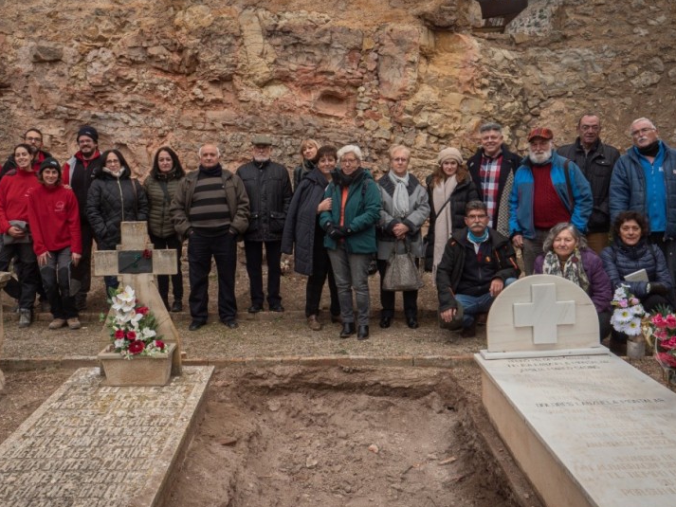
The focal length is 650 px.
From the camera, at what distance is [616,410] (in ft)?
13.9

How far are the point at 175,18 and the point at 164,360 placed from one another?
651 centimetres

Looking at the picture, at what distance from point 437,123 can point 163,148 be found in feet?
14.8

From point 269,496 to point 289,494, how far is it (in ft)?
0.56

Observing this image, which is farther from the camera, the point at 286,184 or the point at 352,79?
the point at 352,79

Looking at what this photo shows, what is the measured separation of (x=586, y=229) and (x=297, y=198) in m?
3.11

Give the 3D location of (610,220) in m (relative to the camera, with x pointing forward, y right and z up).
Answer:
(7.05, 2.92, 0.36)

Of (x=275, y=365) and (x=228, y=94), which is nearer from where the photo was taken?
(x=275, y=365)

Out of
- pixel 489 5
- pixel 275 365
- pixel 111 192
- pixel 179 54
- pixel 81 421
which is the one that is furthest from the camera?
pixel 489 5

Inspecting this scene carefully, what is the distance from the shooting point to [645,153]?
672 cm

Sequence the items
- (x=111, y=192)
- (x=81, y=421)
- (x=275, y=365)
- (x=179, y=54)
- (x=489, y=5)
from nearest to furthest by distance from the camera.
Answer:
(x=81, y=421)
(x=275, y=365)
(x=111, y=192)
(x=179, y=54)
(x=489, y=5)

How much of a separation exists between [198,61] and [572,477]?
8339 mm

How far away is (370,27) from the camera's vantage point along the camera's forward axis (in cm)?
1002

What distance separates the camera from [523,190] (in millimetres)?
6724

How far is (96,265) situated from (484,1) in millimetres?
9602

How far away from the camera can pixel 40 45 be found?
9.51 m

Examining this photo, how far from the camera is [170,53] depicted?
9809mm

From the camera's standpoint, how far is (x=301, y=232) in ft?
22.8

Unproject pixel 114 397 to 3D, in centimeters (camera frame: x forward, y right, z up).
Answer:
(503, -176, -114)

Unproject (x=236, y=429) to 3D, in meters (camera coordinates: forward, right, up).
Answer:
(5.11, -0.81, -1.40)

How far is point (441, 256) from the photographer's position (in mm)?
6985

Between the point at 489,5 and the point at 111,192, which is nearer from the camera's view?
the point at 111,192

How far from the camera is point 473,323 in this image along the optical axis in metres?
6.81
